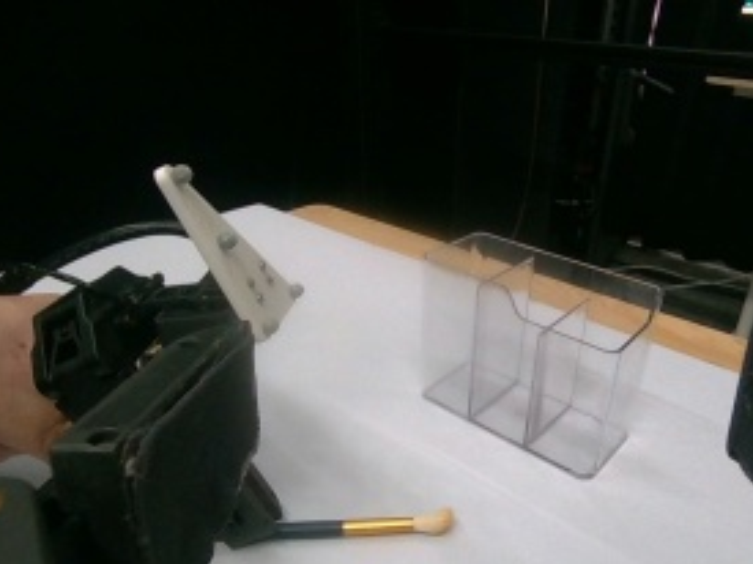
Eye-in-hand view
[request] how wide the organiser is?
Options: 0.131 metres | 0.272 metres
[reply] 0.131 metres
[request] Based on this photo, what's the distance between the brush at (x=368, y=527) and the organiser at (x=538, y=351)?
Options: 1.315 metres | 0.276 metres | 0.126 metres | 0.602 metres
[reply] 0.126 metres
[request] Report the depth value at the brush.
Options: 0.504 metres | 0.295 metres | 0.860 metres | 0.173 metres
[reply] 0.295 metres
